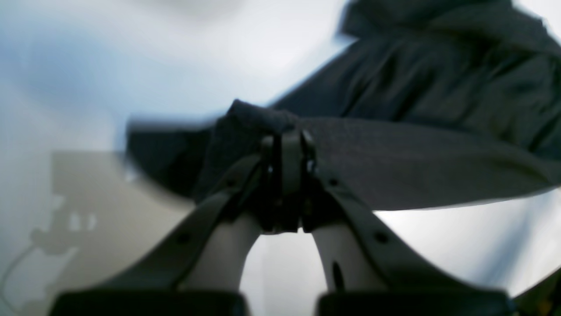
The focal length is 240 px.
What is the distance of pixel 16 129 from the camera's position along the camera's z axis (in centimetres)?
17.3

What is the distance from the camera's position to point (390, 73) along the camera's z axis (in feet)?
0.73

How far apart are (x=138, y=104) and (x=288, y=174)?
0.522 feet

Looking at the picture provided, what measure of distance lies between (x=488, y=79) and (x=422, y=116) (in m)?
0.09

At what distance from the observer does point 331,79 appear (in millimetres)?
213

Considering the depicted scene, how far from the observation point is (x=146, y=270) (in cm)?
5.3

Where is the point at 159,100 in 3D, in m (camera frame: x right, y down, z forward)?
(-0.102, -0.049, 0.193)

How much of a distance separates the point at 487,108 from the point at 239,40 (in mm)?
266

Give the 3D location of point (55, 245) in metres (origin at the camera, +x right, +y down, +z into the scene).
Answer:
(-0.190, 0.070, 0.194)

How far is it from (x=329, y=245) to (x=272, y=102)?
0.516 feet

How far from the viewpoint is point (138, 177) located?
0.20m

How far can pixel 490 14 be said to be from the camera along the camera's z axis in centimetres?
23.4

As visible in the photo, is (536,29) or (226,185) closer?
(226,185)

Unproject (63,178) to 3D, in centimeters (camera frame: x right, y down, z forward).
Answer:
(-17.7, 1.4, 18.7)

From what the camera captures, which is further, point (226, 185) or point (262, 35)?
point (262, 35)

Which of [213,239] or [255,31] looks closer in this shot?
[213,239]

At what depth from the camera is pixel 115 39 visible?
178mm

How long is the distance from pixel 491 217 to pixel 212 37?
1.278ft

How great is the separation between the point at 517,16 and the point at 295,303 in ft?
1.28

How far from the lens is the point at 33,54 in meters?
0.17

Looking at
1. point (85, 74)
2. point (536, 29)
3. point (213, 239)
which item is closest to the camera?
point (213, 239)

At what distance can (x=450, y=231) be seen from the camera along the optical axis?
294mm

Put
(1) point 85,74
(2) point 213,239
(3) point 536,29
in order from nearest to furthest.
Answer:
1. (2) point 213,239
2. (1) point 85,74
3. (3) point 536,29
